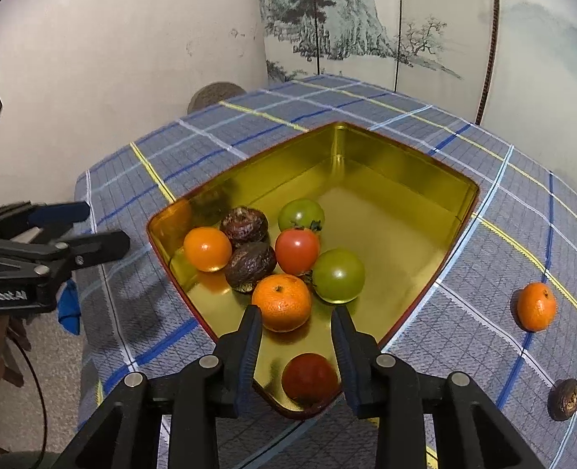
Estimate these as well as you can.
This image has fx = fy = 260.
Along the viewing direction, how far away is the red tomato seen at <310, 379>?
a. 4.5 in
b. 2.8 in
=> a. 4.5 in
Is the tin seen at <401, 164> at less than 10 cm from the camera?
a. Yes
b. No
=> b. No
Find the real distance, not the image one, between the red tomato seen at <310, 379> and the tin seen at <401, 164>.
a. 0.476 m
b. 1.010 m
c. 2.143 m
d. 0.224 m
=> d. 0.224 m
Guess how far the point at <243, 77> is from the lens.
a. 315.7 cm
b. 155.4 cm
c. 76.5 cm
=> b. 155.4 cm
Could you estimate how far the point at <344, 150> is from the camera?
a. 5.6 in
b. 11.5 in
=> b. 11.5 in
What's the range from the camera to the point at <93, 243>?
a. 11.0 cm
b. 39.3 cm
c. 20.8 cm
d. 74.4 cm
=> a. 11.0 cm
